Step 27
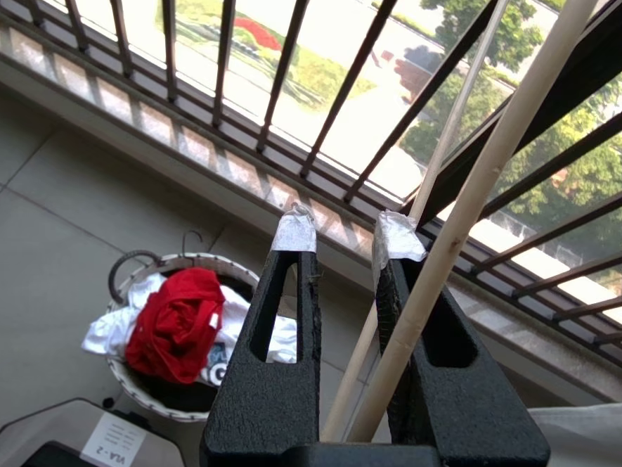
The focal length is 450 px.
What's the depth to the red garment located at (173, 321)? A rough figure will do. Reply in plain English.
Estimated at 84 cm.

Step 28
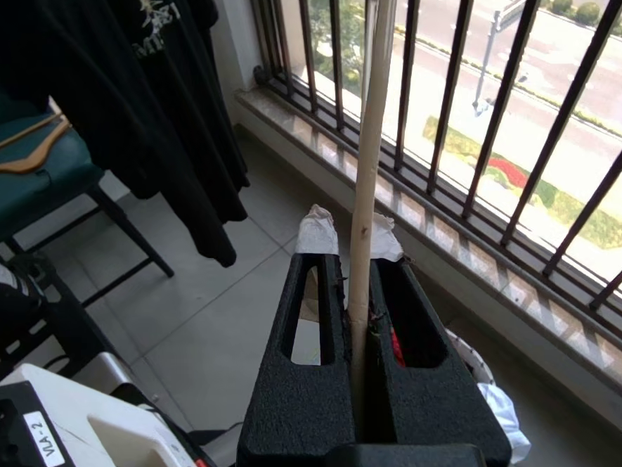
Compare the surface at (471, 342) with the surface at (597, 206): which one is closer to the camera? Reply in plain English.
It looks like the surface at (597, 206) is nearer.

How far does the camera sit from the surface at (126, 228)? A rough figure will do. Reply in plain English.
Approximately 141 cm.

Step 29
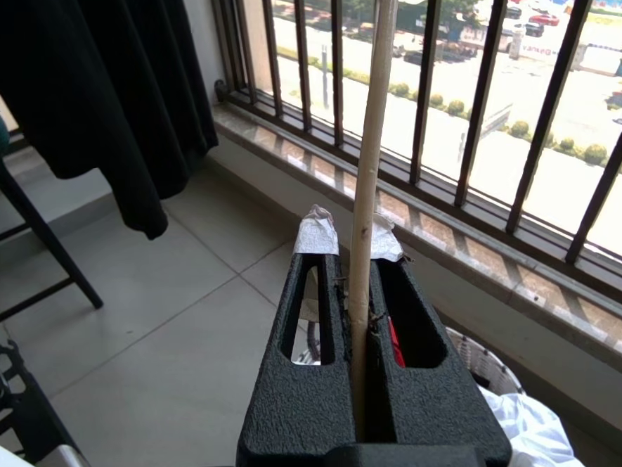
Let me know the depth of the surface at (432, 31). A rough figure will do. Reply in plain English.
Somewhere near 88 cm.

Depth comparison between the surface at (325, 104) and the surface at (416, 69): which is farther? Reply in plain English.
The surface at (325, 104) is more distant.

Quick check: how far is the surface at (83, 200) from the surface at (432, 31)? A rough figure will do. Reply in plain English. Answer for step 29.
My estimate is 123 cm.

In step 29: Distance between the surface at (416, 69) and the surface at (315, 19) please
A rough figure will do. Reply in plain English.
It's about 32 cm.

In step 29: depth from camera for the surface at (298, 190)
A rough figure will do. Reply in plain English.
Close to 132 cm.

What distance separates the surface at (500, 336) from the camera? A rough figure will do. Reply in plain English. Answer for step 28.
Estimated at 129 cm.

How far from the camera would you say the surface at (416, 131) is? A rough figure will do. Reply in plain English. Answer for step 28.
128 cm, roughly.

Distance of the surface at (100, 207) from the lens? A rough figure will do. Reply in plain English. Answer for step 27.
Roughly 131 cm.

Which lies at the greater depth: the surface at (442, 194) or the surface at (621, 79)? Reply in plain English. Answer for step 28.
The surface at (442, 194) is deeper.

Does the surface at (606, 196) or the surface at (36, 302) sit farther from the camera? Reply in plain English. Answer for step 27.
That's the surface at (36, 302).

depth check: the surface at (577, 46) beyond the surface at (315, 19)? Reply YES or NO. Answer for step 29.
NO

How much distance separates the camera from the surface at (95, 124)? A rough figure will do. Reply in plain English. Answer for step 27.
Maybe 123 cm.

